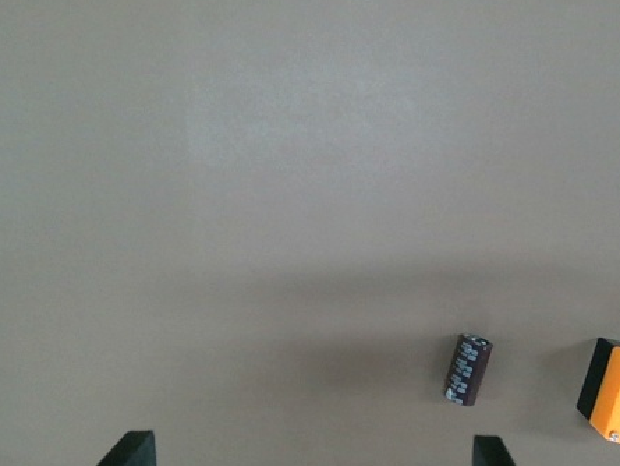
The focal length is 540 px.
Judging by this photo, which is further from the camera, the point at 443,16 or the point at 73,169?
the point at 73,169

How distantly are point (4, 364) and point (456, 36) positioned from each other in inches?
20.93

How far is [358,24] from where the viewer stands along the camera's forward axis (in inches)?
19.08

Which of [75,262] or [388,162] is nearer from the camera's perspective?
[388,162]

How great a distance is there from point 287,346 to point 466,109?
10.93 inches

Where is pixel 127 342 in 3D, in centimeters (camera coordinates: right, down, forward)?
(-17.6, 10.7, 53.4)

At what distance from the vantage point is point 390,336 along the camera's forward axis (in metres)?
0.51

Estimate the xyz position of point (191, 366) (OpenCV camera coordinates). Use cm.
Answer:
(-11.4, 13.0, 53.1)

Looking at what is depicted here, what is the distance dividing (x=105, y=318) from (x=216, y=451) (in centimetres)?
17.0

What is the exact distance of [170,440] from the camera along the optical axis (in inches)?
21.29

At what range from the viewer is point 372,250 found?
0.50m

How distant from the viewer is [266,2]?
0.49 m

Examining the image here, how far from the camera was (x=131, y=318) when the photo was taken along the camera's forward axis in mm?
531

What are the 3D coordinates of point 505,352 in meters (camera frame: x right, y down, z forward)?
(0.188, 0.115, 0.503)

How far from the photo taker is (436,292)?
0.50 meters

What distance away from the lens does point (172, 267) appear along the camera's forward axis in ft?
1.72

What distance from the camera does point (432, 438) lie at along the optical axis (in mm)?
517

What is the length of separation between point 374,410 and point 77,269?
0.32 metres

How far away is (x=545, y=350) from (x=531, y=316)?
38 mm

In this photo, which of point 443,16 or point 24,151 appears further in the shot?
point 24,151

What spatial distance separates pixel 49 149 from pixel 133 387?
238mm
